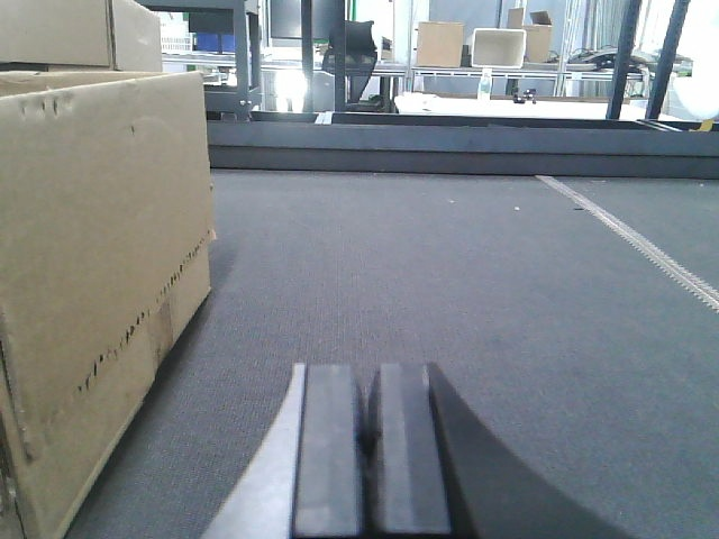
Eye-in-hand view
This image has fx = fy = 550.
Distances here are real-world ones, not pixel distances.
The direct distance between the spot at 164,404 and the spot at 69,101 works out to 8.1 in.
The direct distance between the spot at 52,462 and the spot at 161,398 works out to 4.9 in.
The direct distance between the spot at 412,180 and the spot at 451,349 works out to 19.8 in.
